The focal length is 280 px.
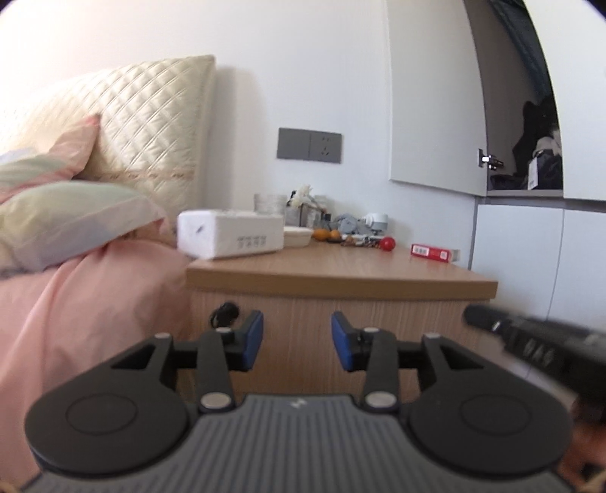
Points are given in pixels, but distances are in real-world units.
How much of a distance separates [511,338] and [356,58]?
833 millimetres

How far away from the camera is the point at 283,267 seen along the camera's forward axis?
0.330 m

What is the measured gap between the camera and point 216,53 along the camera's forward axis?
2.122 feet

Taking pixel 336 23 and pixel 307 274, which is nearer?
pixel 307 274

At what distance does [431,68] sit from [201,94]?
69.5 centimetres

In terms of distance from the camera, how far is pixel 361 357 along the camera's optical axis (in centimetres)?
9.7

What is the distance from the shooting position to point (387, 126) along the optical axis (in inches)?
28.55

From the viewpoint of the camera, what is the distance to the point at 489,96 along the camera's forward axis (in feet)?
2.276

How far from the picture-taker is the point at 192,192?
607 millimetres

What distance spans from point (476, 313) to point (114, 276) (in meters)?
0.405

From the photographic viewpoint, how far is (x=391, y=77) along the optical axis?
67.8cm

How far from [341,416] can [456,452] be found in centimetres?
2.7

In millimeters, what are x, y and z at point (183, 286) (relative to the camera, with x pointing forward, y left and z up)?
(476, 212, -61)

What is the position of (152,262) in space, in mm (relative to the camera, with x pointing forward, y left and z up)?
(424, 248, -17)

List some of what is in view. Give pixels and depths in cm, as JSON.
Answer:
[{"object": "red ball", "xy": [386, 244], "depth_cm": 54.4}, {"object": "red box", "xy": [435, 252], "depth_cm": 46.6}, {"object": "grey wall socket", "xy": [308, 145], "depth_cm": 71.9}, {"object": "open door", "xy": [435, 95], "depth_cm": 69.1}, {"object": "white tissue box", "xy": [231, 235], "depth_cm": 34.7}, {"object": "small black knob", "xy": [225, 313], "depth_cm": 29.1}]

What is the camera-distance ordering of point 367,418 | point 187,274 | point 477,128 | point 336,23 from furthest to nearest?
point 477,128 > point 336,23 > point 187,274 > point 367,418

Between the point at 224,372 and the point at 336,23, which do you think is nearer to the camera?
the point at 224,372

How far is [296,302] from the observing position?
1.023ft
